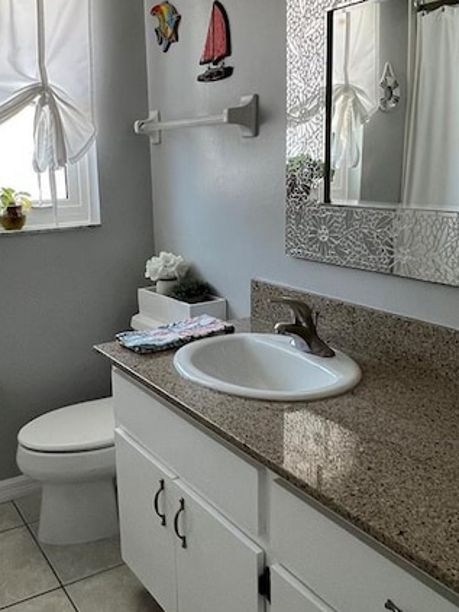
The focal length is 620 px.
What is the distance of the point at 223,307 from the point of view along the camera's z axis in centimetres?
219

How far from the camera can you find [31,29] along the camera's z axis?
2.17 meters

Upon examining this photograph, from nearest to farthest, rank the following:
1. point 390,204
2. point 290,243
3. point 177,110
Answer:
point 390,204 → point 290,243 → point 177,110

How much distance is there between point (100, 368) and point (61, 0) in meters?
1.44

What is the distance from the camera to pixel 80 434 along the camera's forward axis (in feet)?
7.01

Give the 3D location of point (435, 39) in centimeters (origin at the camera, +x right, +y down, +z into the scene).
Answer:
(44, -58, 139)

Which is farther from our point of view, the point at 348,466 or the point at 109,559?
the point at 109,559

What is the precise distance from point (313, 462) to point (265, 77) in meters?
1.22

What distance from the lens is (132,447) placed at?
5.62 feet

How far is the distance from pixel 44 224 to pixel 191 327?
34.9 inches

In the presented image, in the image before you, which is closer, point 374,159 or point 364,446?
point 364,446

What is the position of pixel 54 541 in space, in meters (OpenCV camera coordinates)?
(-0.64, 0.86, 2.20)

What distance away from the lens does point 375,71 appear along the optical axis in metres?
1.53

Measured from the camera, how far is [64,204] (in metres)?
2.45

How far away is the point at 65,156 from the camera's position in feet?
7.54

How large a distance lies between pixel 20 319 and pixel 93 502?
30.1 inches

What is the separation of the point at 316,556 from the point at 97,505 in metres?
1.31

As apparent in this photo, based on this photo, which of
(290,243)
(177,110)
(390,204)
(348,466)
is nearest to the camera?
(348,466)

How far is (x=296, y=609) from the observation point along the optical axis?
116cm

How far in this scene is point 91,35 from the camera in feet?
7.56

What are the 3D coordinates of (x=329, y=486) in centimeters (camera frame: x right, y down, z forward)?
(16, 30, 104)

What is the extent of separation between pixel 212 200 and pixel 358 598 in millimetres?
1481

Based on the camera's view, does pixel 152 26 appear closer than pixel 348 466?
No
